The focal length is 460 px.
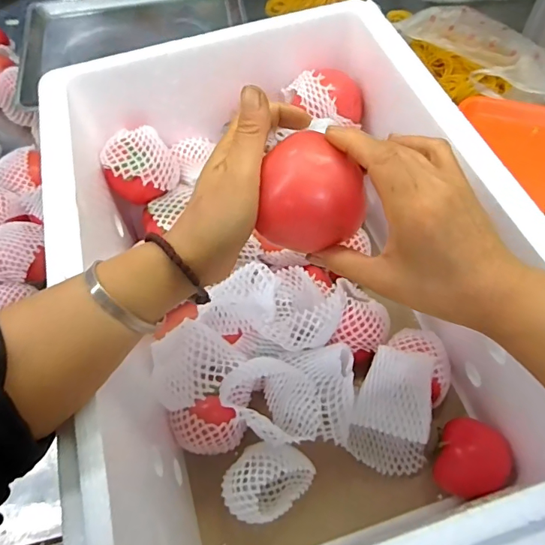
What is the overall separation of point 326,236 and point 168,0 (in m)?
0.655

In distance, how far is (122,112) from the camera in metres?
0.498

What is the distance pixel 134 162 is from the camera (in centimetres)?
48.5

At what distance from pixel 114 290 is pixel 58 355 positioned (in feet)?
0.149

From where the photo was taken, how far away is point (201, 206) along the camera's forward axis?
0.270 metres

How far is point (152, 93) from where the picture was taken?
19.63 inches

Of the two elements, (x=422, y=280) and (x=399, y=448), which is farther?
(x=399, y=448)

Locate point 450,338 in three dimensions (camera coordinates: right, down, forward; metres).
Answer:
(0.191, 0.072, 0.495)

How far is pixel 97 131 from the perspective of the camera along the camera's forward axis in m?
0.486

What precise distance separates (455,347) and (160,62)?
431 millimetres

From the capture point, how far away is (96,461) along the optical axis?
0.261 m

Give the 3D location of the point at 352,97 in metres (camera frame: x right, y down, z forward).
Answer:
(0.087, -0.190, 0.499)

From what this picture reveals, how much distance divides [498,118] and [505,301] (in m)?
0.432

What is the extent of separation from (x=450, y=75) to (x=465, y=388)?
49.6 centimetres

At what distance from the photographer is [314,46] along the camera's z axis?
1.636 ft

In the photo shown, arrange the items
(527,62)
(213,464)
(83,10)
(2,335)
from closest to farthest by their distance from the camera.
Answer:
(2,335) → (213,464) → (527,62) → (83,10)

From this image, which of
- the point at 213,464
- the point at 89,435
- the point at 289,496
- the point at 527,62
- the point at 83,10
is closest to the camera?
the point at 89,435

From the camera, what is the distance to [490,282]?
251mm

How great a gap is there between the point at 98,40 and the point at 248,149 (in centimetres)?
62.7

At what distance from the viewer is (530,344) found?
245 mm

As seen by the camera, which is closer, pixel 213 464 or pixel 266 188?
pixel 266 188

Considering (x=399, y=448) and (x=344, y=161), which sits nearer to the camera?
(x=344, y=161)

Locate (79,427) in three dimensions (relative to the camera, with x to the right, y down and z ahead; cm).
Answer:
(-11.4, 9.2, 27.2)
